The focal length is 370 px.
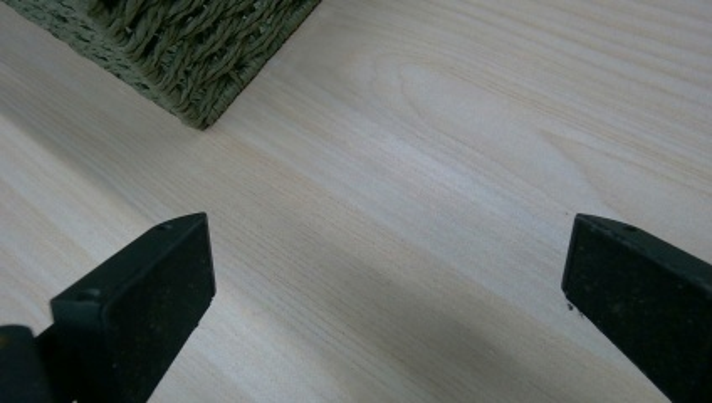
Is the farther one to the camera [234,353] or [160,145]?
[160,145]

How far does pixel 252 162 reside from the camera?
15.9 cm

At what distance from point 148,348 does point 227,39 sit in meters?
0.129

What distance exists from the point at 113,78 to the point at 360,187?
0.143 meters

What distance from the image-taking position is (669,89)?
0.146m

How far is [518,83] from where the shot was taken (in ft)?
0.511

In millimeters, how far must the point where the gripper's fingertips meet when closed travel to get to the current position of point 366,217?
33

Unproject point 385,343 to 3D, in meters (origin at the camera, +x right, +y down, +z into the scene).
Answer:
(0.011, 0.050, 0.129)

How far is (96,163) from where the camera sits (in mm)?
170

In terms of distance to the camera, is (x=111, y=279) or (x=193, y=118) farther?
(x=193, y=118)

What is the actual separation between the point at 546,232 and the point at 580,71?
74mm

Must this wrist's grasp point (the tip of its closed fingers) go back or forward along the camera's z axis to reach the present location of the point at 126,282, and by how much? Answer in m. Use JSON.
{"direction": "back", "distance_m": 0.053}

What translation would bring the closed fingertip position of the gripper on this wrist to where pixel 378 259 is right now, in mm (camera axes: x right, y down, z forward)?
(0, 16, 26)

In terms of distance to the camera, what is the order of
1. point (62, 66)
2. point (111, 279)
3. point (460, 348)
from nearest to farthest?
point (111, 279) → point (460, 348) → point (62, 66)

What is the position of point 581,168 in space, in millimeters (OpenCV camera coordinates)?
(88, -13, 140)

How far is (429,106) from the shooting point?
0.157 m

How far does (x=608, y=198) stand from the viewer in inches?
5.33

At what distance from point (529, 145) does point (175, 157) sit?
0.502 ft

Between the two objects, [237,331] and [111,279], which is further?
[237,331]

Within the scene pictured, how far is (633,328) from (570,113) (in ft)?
0.338

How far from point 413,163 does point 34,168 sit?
0.179m

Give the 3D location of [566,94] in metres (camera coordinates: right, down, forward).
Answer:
(0.088, -0.044, 0.151)

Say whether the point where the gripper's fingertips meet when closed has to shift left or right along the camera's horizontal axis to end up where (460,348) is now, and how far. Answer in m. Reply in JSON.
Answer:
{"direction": "right", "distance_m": 0.027}

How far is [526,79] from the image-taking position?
156mm

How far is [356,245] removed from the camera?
0.141 m

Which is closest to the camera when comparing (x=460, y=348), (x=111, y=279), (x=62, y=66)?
(x=111, y=279)

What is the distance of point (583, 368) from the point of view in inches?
4.67
